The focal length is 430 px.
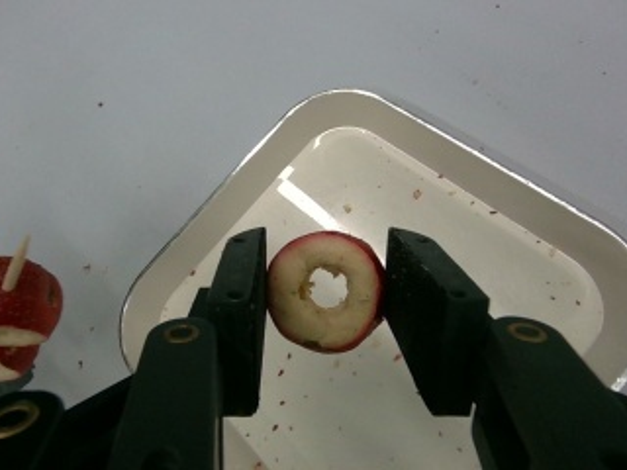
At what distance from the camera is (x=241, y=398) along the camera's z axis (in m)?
0.07

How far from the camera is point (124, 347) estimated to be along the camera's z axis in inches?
6.63

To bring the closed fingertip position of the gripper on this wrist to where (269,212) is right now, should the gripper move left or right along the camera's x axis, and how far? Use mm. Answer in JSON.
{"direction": "left", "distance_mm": 22}

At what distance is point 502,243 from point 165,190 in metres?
0.16

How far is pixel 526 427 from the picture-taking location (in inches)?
2.12

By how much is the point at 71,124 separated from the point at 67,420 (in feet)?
0.78

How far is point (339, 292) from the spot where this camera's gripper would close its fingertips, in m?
0.06

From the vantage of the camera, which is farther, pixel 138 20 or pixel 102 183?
pixel 138 20

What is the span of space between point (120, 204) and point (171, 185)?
0.03 m

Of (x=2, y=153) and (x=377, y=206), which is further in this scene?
(x=2, y=153)

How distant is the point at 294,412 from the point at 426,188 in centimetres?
10.2

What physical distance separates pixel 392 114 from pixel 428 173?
0.03 m

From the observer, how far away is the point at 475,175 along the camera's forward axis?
0.538 feet

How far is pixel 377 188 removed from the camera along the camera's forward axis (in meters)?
0.18

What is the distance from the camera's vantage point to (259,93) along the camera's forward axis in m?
0.22

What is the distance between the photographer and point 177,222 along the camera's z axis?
204mm

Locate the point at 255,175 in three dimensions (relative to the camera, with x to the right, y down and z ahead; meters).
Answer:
(-0.026, -0.027, 0.188)

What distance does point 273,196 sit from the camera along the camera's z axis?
0.19 m

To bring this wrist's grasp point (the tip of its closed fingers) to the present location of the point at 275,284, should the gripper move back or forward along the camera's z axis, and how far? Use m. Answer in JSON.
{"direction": "back", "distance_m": 0.026}

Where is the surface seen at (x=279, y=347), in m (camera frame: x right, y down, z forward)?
(-0.014, 0.045, 0.168)

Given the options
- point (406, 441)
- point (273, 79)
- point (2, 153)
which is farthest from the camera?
point (2, 153)

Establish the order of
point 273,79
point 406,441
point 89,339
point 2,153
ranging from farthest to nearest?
1. point 2,153
2. point 273,79
3. point 89,339
4. point 406,441

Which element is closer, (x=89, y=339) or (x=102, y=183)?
(x=89, y=339)

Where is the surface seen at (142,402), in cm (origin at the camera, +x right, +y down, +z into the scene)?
(-2.2, 2.1, 5.2)

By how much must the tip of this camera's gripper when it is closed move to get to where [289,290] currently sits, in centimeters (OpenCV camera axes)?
(-0.7, 0.3, -2.7)

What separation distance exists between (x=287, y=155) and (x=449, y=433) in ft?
0.42

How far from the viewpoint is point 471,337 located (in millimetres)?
70
